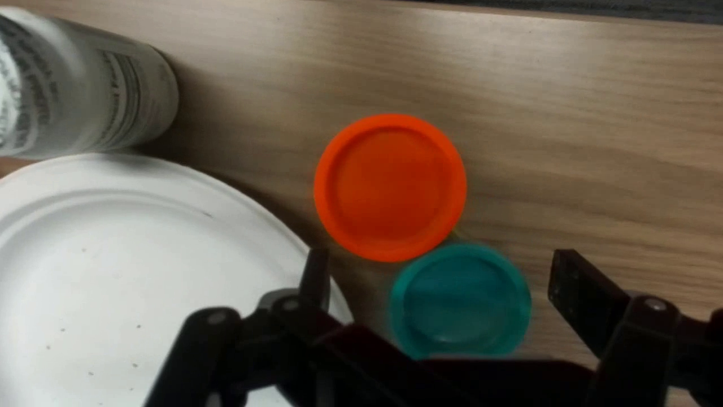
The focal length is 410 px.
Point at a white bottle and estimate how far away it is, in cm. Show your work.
Pixel: (88, 89)
Edge pixels: (89, 27), (89, 151)
Size in pixels = 151 − 27 = 124 px
Physical size ≈ 4.2 cm
Distance = focal length × physical size / size in pixels = 410 × 4.2 / 124 = 13.9 cm
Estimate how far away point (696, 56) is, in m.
0.18
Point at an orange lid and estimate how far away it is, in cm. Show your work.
Pixel: (390, 181)
Edge pixels: (314, 187), (466, 187)
Size in pixels = 466 − 314 = 152 px
Physical size ≈ 5.2 cm
Distance = focal length × physical size / size in pixels = 410 × 5.2 / 152 = 14.0 cm
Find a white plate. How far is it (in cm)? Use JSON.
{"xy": [139, 243], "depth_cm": 20.2}
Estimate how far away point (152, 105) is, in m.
0.17
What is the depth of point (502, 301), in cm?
15.2
